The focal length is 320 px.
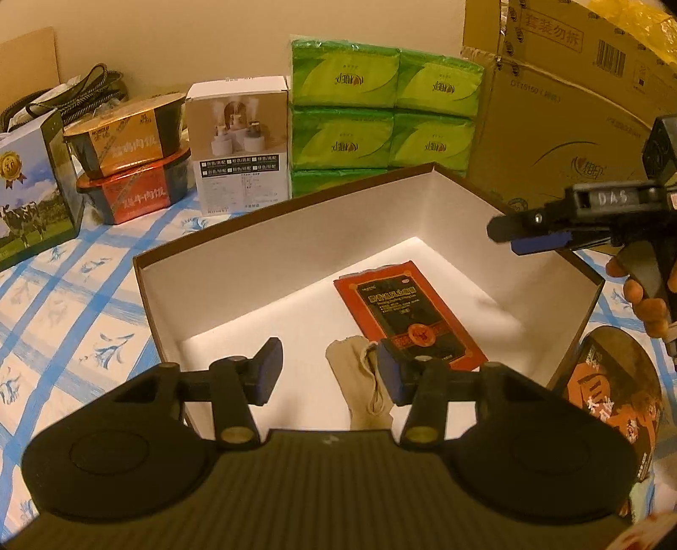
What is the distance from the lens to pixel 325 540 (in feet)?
0.110

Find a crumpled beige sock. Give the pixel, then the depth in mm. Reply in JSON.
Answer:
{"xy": [360, 380], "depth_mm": 256}

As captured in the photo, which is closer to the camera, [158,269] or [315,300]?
[158,269]

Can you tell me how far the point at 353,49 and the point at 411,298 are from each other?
0.981ft

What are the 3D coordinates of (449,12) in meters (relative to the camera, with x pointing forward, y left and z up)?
(0.626, -0.339, 0.730)

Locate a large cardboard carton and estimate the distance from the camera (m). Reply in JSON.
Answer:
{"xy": [550, 126], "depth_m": 0.339}

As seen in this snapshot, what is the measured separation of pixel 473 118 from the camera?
15.05 inches

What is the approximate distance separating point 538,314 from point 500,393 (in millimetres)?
300

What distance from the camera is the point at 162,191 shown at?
435mm

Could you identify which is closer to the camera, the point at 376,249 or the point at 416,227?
the point at 376,249

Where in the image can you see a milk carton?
[30,186]

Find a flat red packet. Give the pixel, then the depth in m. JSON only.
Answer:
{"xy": [405, 313], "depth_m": 0.327}

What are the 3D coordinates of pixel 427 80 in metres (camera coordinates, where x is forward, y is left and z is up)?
(0.341, -0.125, 0.243)

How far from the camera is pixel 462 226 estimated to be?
0.360 meters

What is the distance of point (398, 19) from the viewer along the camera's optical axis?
677 millimetres

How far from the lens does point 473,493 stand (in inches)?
1.56

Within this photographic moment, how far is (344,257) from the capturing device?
360mm

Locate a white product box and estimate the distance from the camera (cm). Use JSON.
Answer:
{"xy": [237, 143], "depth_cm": 38.0}

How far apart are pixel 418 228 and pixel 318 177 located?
15.2 centimetres

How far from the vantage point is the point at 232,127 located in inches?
14.29

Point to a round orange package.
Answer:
[613, 393]

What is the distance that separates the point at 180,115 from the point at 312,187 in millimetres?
235
